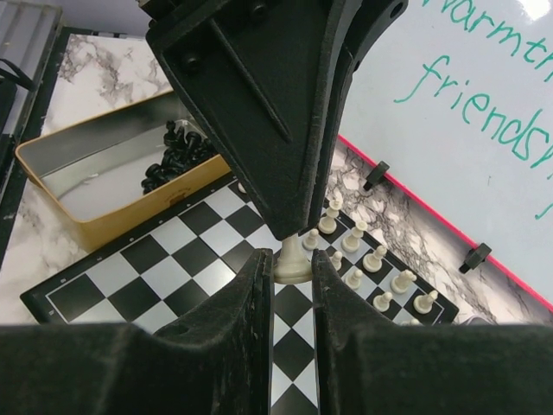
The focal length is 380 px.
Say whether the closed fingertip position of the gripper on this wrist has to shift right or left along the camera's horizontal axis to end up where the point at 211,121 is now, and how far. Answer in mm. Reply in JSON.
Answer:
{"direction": "left", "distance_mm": 31}

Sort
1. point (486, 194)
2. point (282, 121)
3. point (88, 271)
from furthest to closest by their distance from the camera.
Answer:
point (486, 194) > point (88, 271) > point (282, 121)

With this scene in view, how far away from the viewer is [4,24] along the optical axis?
1.806ft

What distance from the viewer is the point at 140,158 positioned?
44.2 cm

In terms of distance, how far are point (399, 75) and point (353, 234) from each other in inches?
8.81

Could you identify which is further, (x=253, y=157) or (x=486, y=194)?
(x=486, y=194)

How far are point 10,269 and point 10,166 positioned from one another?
12.8cm

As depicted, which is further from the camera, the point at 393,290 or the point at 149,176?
the point at 149,176

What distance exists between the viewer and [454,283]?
0.406 m

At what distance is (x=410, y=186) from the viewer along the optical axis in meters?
0.444

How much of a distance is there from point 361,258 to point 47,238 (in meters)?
0.305

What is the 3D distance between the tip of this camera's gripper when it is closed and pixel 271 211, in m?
0.022

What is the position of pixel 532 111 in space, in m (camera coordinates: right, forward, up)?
(0.280, 0.385, 0.105)

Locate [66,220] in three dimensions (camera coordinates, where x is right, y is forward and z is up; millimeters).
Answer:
(-185, 345, -11)

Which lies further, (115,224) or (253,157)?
(115,224)

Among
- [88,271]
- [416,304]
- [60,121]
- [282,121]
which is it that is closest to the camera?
[282,121]

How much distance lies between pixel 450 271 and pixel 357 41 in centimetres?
33.9

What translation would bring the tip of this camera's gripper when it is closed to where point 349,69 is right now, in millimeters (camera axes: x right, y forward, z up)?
(24, 10, 79)

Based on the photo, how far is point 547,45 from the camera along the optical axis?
14.98 inches

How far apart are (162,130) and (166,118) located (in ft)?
0.049

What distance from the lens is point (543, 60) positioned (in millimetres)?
382

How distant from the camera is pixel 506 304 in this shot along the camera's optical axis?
0.400 metres

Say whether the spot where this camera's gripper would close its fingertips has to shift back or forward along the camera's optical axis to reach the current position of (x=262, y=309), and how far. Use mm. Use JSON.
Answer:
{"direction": "back", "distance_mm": 55}

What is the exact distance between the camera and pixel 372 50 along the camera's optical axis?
1.559ft

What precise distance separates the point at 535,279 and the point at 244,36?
1.320ft

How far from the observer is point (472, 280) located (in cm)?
41.2

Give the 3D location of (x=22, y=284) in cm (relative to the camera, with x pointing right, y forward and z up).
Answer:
(-21.7, 33.7, -6.6)
